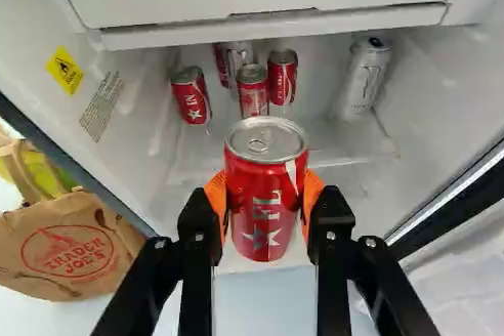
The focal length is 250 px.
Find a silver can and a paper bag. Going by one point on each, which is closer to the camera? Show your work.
Silver can: pixel (365, 77), depth ≈ 41.1 cm
Paper bag: pixel (70, 244), depth ≈ 53.9 cm
Compare the depths: 41.1 < 53.9
Answer: silver can
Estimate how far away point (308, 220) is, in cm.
14.1
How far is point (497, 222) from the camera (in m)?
0.23
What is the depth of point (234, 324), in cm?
60.2
